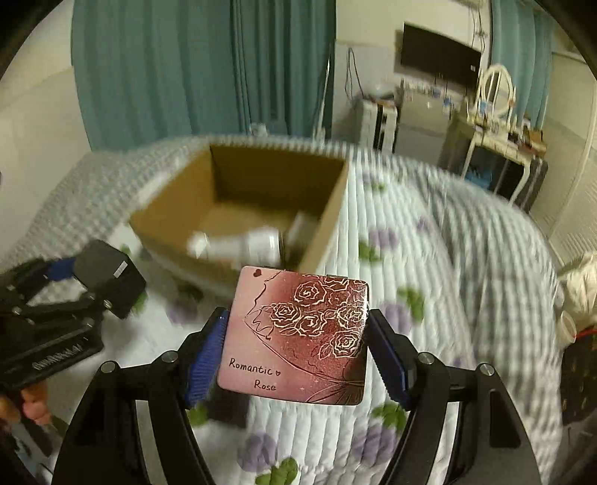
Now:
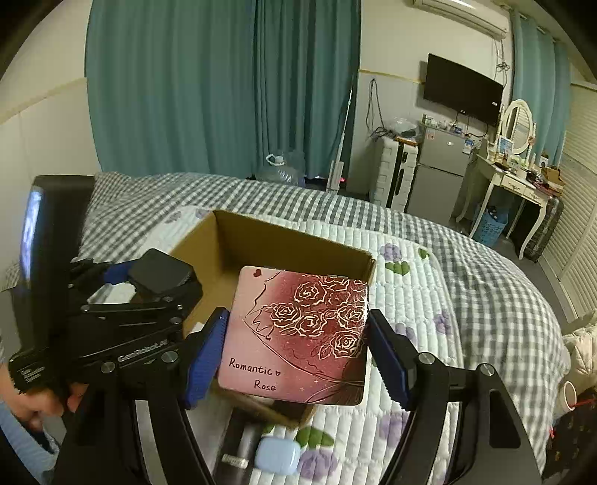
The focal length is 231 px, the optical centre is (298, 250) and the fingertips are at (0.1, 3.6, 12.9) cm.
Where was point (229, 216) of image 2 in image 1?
[223, 149]
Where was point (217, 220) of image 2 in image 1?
[212, 153]
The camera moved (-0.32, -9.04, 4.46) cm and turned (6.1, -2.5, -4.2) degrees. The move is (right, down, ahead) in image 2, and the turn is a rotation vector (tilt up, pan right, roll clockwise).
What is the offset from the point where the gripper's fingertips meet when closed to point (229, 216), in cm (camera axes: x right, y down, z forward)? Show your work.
In image 1: (223, 149)
Lens distortion: too large to triangulate
Estimated depth ~ 28.6 cm
Right of the camera ~ -8.8 cm
Down from the camera ~ -4.4 cm
Offset = (right, down, depth) - fingertips = (-8.8, -4.4, 28.6) - (0.1, 3.6, 12.9) = (-8.9, -8.0, 15.7) cm
If I closed now, would that point be between the fingertips? no
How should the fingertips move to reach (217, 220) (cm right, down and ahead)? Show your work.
In image 1: (212, 153)
Lens distortion: too large to triangulate
Estimated depth ~ 30.0 cm
Right of the camera ~ -11.0 cm
Down from the camera ~ -4.1 cm
Offset = (right, down, depth) - fingertips = (-11.0, -4.1, 30.0) - (0.1, 3.6, 12.9) = (-11.1, -7.7, 17.1) cm
If I closed now, would that point be between the fingertips? no
